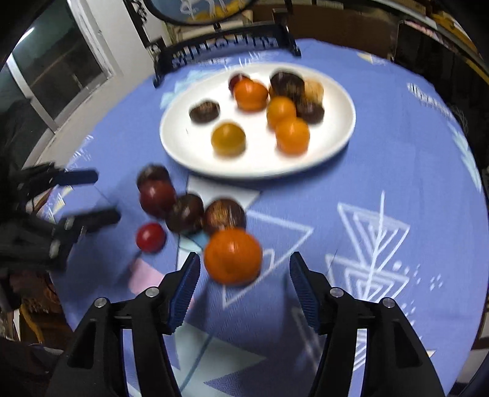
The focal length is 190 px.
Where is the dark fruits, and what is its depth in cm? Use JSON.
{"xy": [224, 215], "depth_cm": 15.9}
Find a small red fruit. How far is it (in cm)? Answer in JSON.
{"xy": [151, 237], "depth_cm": 16.1}
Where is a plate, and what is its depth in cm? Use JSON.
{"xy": [183, 143], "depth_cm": 22.0}
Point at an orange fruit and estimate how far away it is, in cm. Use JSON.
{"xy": [233, 259], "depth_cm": 12.2}
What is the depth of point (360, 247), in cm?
14.3
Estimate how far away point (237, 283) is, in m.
0.132
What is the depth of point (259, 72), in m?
0.267
